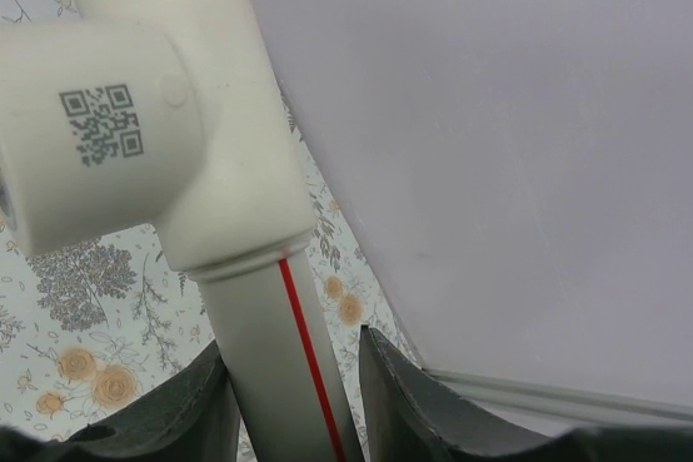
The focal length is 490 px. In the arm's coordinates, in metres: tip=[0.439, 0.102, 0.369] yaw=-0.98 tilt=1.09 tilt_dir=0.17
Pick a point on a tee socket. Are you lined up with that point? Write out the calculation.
Tee socket: pixel (100, 130)
Spot straight below the gripper: (52, 323)
Error right in the image ~ -0.071 m, after correcting for the viewing angle (in raw pixels, the point is right of the landing spot)
Error up in the image ~ 0.037 m
Image right, in the arm's axes = (cos(yaw), sin(yaw)) = (cos(-0.98), sin(-0.98)) = (0.557, -0.830)
Image up, in the arm's axes = (-sin(yaw), cos(yaw)) = (0.830, 0.557)
Move = error right * image right + error up * image up = -0.071 * (0.557, -0.830) + 0.037 * (0.830, 0.557) = (-0.009, 0.080) m
Goal = tip + move = (0.439, 0.102) + (-0.009, 0.080) = (0.430, 0.182) m
Distance to move = sqrt((-0.009)**2 + 0.080**2) = 0.081 m
Lined up (within 0.02 m)? 0.081 >= 0.02, so no
